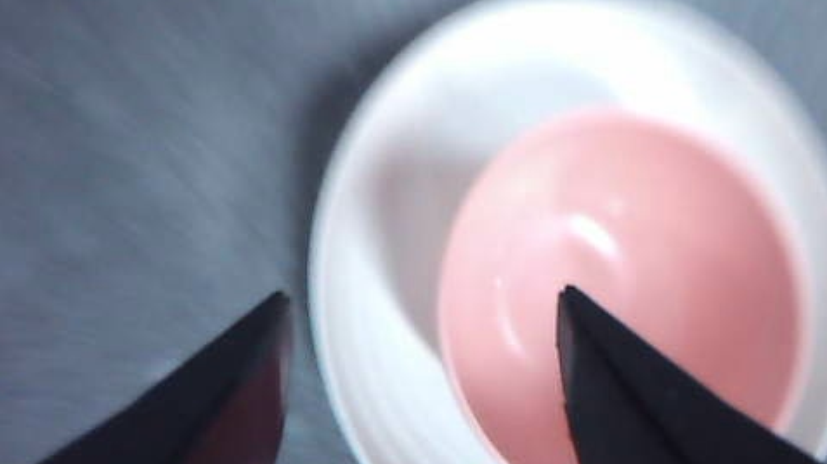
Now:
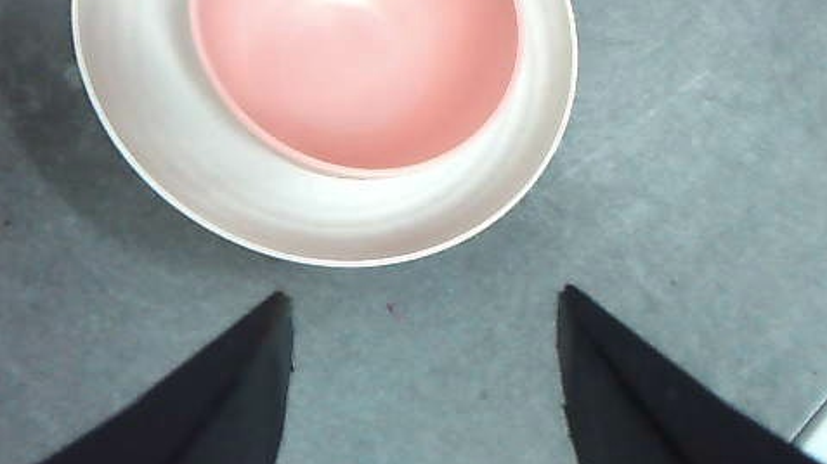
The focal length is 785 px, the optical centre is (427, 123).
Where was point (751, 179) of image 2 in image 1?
out of view
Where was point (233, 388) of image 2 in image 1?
on the gripper
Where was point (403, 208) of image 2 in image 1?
out of view
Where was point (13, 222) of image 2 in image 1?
out of view
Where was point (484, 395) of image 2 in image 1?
out of view
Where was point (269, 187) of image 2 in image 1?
out of view
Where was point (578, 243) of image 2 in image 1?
out of view
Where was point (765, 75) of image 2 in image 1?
hidden
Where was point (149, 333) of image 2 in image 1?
out of view
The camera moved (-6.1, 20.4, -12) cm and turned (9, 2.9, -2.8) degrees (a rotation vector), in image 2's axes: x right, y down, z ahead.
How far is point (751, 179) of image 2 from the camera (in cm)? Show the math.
Match in image 1: out of view, so can't triangulate
Depth by eye ≈ 37.7 cm
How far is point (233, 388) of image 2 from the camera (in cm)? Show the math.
Match in image 1: it moves with the camera, so can't triangulate
Depth by eye ≈ 9.3 cm
